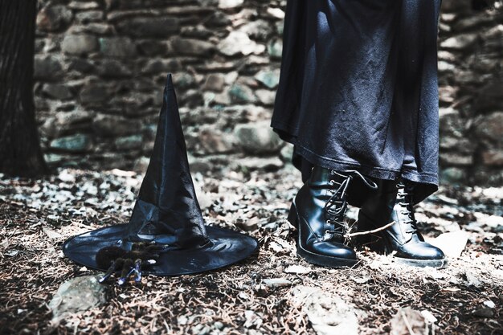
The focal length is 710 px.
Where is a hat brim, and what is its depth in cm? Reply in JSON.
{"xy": [172, 258], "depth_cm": 127.2}
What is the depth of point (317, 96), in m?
1.342
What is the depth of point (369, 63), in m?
1.311
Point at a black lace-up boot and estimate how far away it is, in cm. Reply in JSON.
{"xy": [324, 217], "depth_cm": 133.8}
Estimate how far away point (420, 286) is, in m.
1.245
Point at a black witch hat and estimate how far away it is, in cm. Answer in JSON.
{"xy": [167, 214], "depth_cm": 129.8}
